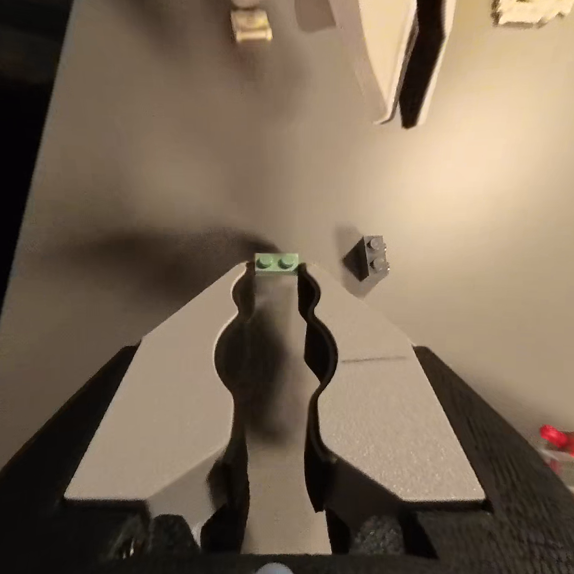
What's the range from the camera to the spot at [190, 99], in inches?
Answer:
The camera is 6.9 inches from the spot at [190, 99].
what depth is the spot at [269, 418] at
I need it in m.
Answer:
Estimated at 0.144 meters.
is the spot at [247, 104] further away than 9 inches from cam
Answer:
No.
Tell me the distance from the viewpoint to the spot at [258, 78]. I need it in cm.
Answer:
The camera is 18.5 centimeters from the spot at [258, 78].
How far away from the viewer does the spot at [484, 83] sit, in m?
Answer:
Around 0.206 meters.
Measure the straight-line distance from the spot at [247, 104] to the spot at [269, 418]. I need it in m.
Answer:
Estimated: 0.130 meters.
